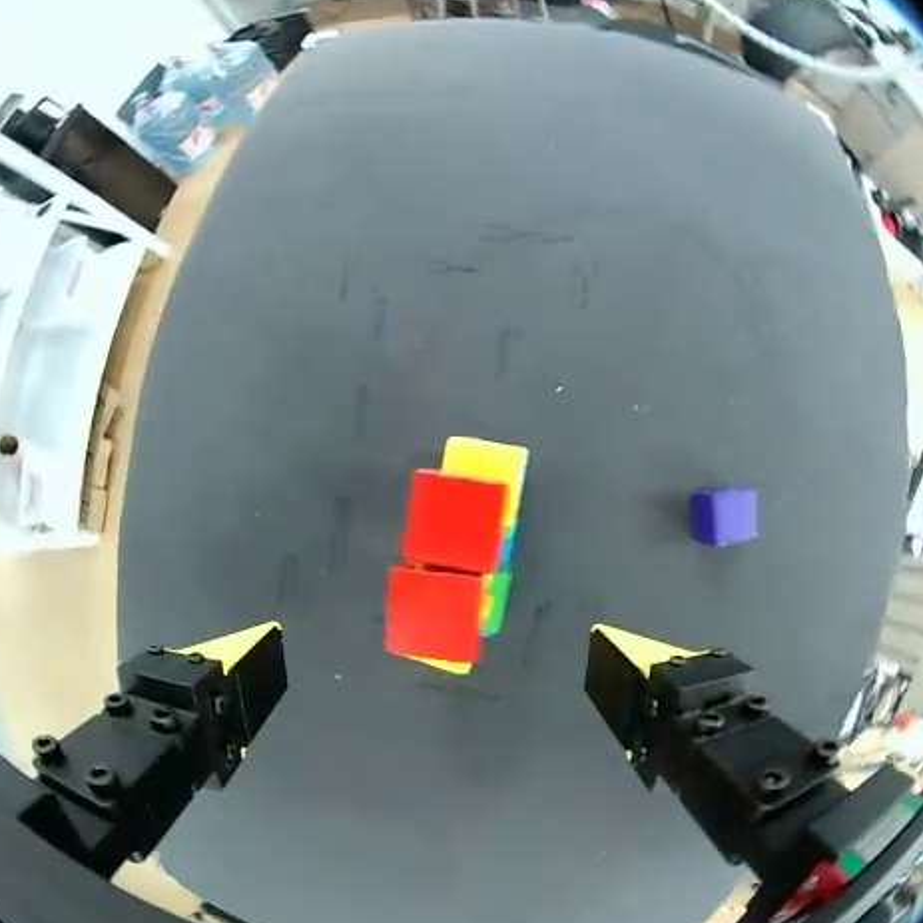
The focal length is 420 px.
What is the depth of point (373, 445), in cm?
25.9
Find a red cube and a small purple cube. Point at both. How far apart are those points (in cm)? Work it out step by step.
Red cube: at (451, 513), depth ≈ 13.1 cm
Small purple cube: at (722, 513), depth ≈ 19.3 cm
Gap across the image ≈ 15.5 cm
Depth gap = 19.3 - 13.1 = 6.2 cm
Total distance = sqrt(gap across the image^2 + depth gap^2) = sqrt(15.5^2 + 6.2^2) = 16.7 cm
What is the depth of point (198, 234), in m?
0.297
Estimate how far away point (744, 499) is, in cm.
19.1
